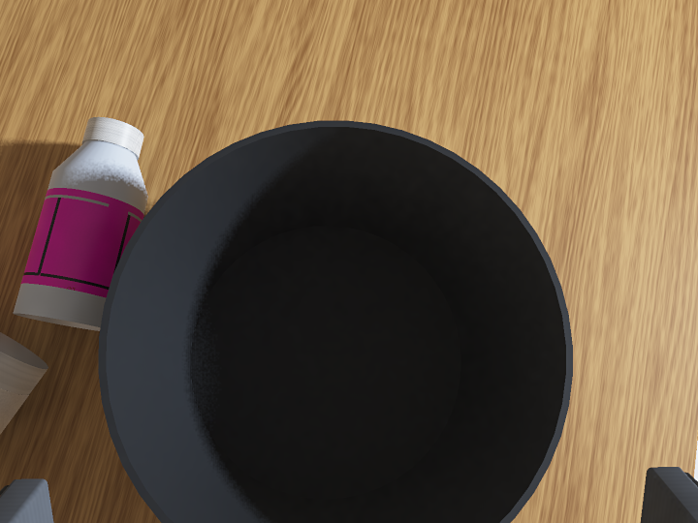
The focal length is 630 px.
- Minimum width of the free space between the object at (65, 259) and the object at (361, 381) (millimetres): 29
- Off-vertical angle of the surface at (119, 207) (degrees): 44
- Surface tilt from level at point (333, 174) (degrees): 80
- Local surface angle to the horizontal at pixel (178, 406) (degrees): 78
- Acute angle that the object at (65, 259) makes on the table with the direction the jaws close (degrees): 80
